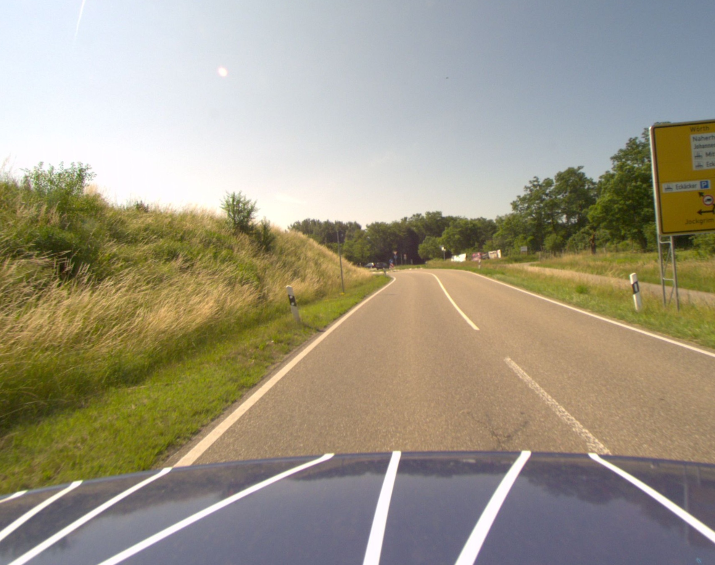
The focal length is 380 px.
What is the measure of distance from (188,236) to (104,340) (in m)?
9.98

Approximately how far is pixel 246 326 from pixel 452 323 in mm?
5140

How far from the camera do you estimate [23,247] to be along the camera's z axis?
8.68 meters

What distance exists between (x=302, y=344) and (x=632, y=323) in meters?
6.96

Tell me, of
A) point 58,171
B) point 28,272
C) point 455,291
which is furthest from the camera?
point 455,291

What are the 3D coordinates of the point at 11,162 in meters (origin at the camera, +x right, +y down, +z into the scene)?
(-9.33, -3.31, 11.35)

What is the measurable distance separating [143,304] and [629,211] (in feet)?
193

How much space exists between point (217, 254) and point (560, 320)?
39.0ft

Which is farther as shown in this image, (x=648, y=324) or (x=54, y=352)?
(x=648, y=324)

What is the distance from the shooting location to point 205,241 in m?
15.5

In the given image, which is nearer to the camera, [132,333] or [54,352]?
[54,352]

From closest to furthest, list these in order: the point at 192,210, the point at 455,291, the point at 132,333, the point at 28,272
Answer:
the point at 132,333
the point at 28,272
the point at 455,291
the point at 192,210

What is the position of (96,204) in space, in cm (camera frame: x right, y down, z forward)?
(-739, -226, 1173)

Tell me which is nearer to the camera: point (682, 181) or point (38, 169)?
point (682, 181)

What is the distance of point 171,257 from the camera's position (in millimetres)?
12499

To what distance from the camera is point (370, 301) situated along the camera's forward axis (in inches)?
595

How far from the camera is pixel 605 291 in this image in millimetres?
12853

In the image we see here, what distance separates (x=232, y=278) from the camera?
41.9 ft

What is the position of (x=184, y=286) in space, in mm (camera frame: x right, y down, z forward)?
(-4248, 79, 10137)

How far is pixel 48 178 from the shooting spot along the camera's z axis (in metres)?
10.9

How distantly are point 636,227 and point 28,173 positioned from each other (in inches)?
2172

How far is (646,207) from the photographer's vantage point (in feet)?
141

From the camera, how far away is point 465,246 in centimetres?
7222
